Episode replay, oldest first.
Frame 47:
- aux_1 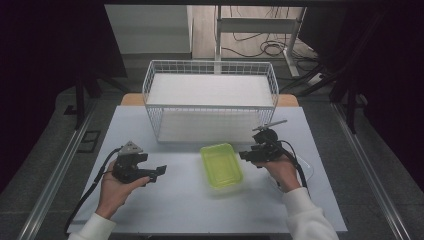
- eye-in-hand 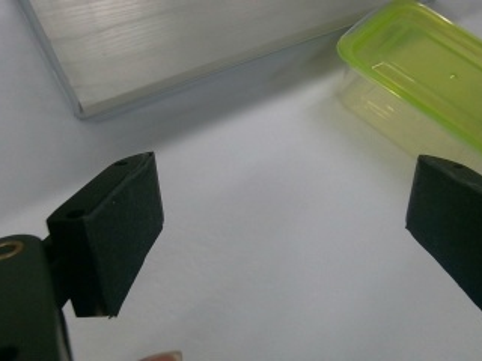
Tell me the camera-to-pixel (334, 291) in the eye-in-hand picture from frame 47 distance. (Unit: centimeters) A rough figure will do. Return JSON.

{"value_cm": 19}

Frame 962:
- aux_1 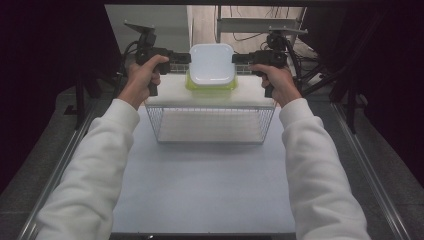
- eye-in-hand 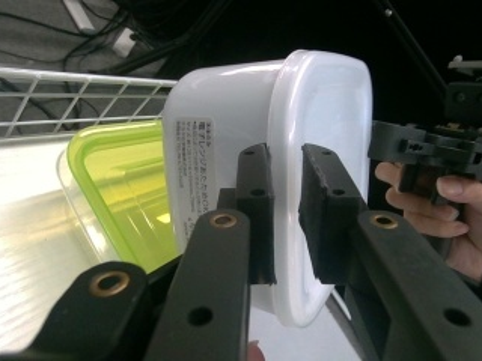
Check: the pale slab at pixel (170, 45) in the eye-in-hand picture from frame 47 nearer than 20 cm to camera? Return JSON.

{"value": false}

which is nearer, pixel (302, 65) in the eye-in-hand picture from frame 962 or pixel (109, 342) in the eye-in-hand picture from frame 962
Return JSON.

{"value": "pixel (109, 342) in the eye-in-hand picture from frame 962"}

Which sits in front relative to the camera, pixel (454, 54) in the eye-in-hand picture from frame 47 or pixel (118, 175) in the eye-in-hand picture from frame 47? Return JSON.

{"value": "pixel (118, 175) in the eye-in-hand picture from frame 47"}

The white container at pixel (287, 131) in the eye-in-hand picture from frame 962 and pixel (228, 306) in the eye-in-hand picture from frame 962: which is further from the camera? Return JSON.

{"value": "white container at pixel (287, 131) in the eye-in-hand picture from frame 962"}

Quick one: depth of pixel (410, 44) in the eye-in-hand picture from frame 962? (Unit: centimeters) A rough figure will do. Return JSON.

{"value_cm": 109}

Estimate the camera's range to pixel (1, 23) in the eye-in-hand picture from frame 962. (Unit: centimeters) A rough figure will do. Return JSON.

{"value_cm": 124}

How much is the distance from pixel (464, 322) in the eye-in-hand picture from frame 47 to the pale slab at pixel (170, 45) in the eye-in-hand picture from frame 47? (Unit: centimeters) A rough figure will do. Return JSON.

{"value_cm": 28}

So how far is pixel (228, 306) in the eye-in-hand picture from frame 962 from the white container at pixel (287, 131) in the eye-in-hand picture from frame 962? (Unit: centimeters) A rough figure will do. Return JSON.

{"value_cm": 7}

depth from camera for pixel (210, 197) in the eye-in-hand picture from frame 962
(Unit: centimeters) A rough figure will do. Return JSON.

{"value_cm": 15}

